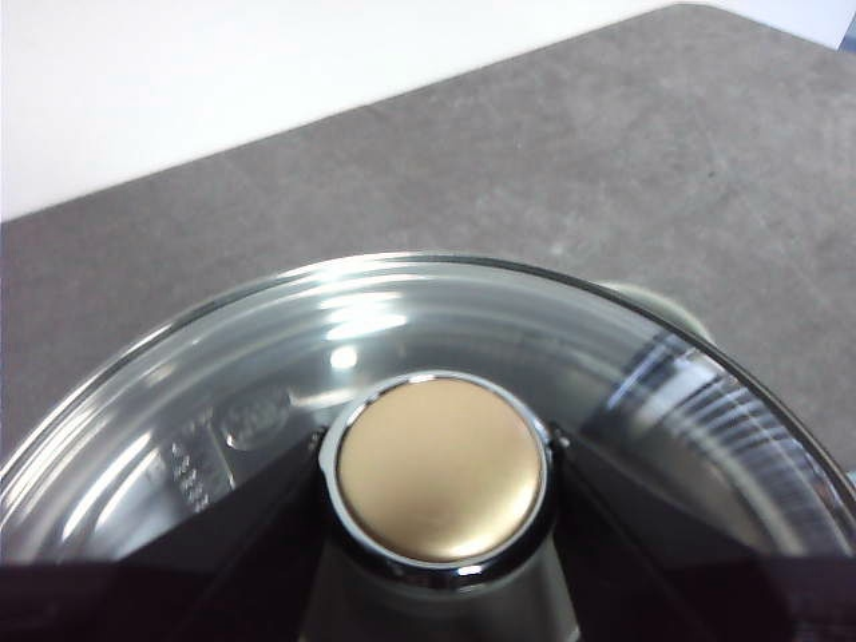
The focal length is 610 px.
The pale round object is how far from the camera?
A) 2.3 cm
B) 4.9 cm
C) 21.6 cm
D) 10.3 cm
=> D
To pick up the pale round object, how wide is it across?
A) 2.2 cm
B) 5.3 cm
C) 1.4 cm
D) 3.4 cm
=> D
